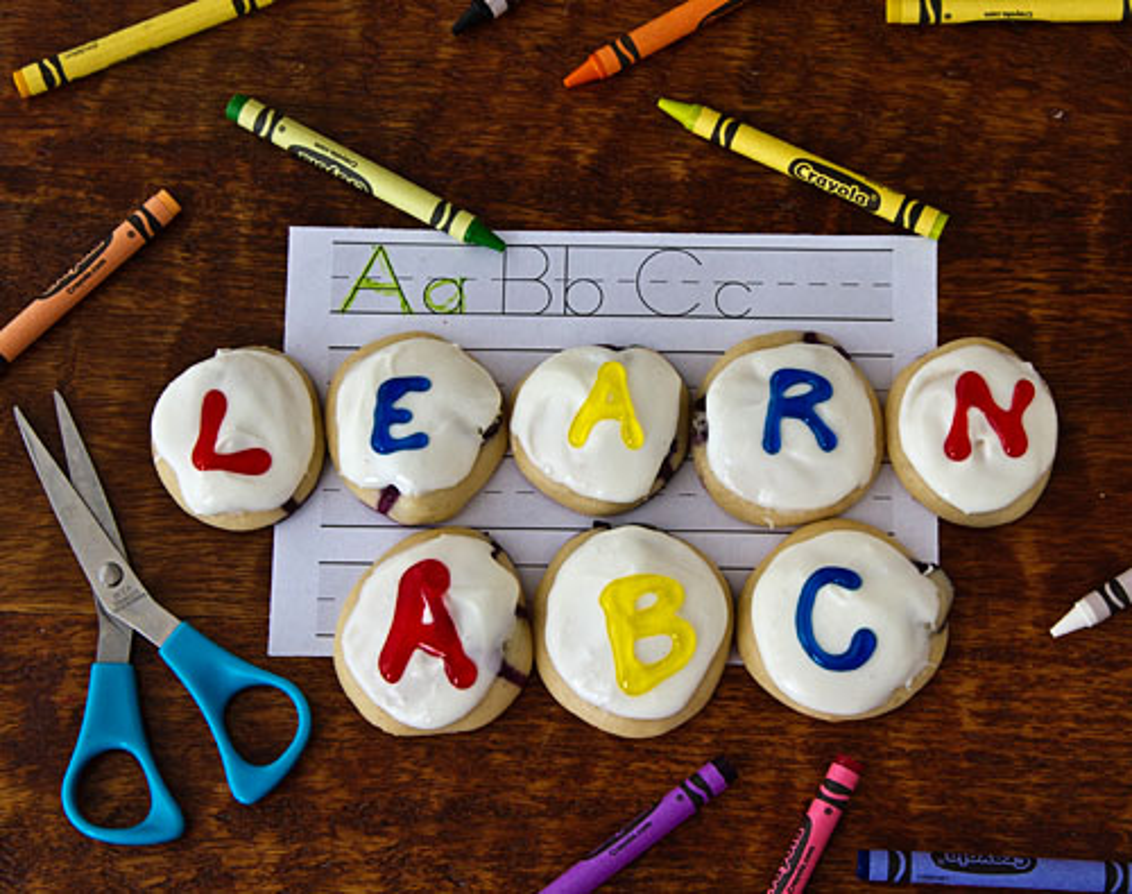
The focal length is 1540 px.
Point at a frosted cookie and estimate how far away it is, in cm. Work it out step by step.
Position in the image: (632, 630)
Edge pixels: (616, 528), (646, 736)
Span in the image = sqrt((646 - 616)^2 + (736 - 528)^2) = 210 px
Actual span: about 5.9 cm
Distance from the camera = focal length * actual span / span in the image = 1540 * 5.9 / 210 = 43.3 cm
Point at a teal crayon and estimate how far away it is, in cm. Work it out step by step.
Position in the image: (361, 173)
Edge pixels: (229, 102), (506, 247)
Span in the image = sqrt((506 - 229)^2 + (247 - 102)^2) = 313 px
Actual span: about 9.4 cm
Distance from the camera = focal length * actual span / span in the image = 1540 * 9.4 / 313 = 46.2 cm
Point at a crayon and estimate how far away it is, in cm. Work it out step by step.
Position in the image: (809, 168)
Edge pixels: (659, 102), (942, 229)
Span in the image = sqrt((942 - 659)^2 + (229 - 102)^2) = 310 px
Actual span: about 9.3 cm
Distance from the camera = focal length * actual span / span in the image = 1540 * 9.3 / 310 = 46.2 cm
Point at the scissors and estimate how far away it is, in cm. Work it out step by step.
Position in the image: (116, 668)
Edge pixels: (57, 392), (184, 827)
Span in the image = sqrt((184 - 57)^2 + (827 - 392)^2) = 453 px
Actual span: about 13.1 cm
Distance from the camera = focal length * actual span / span in the image = 1540 * 13.1 / 453 = 44.5 cm
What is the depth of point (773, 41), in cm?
47.6
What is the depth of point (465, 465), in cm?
44.5
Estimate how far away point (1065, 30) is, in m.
0.47
